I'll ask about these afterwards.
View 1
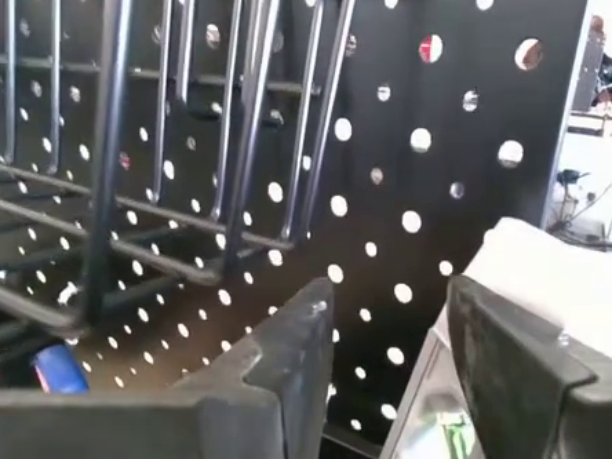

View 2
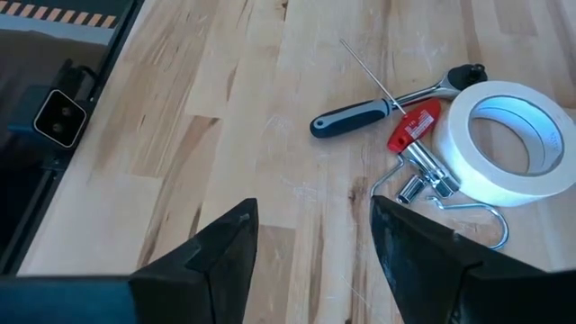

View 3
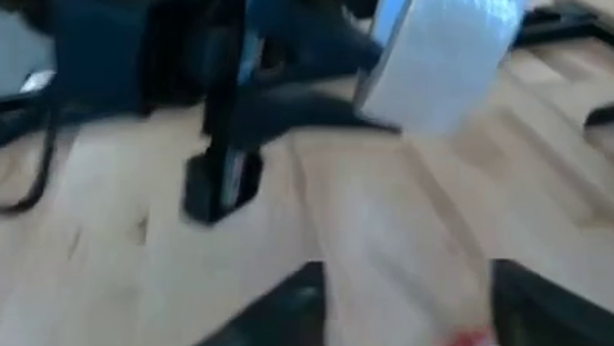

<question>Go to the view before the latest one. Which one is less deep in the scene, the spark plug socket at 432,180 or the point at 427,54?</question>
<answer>the spark plug socket at 432,180</answer>
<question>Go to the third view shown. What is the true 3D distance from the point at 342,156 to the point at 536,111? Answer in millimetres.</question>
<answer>202 millimetres</answer>
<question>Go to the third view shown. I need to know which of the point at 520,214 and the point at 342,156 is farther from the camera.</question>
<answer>the point at 342,156</answer>
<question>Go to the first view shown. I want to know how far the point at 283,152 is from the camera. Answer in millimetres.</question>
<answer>157 millimetres</answer>
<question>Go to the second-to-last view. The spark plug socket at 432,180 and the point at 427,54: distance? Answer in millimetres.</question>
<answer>164 millimetres</answer>
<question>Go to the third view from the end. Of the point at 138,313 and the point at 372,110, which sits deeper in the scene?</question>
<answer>the point at 138,313</answer>
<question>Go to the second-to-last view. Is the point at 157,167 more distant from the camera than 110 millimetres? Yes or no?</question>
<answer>yes</answer>
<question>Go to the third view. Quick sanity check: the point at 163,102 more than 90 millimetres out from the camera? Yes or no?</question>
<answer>yes</answer>
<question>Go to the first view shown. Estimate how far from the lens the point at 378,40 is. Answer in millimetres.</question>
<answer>128 millimetres</answer>
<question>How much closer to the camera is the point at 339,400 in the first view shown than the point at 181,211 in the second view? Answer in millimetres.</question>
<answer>91 millimetres</answer>
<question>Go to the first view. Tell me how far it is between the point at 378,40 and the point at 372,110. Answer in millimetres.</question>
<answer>20 millimetres</answer>
